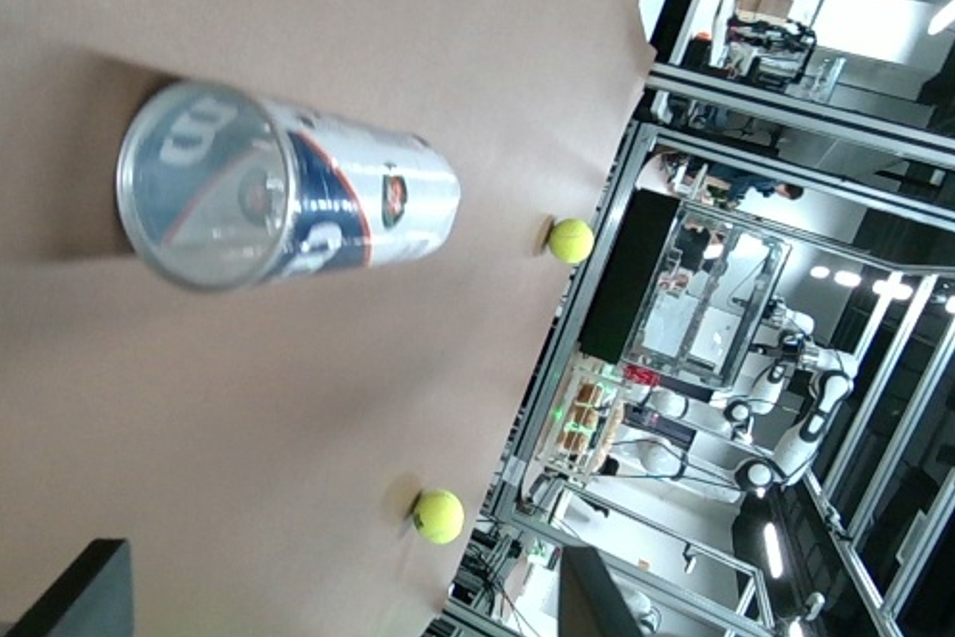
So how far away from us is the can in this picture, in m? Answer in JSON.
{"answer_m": 0.264}
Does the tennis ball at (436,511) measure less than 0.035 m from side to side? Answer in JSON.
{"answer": false}
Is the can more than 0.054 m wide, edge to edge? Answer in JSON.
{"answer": true}
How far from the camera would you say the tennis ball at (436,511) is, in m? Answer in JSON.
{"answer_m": 0.962}
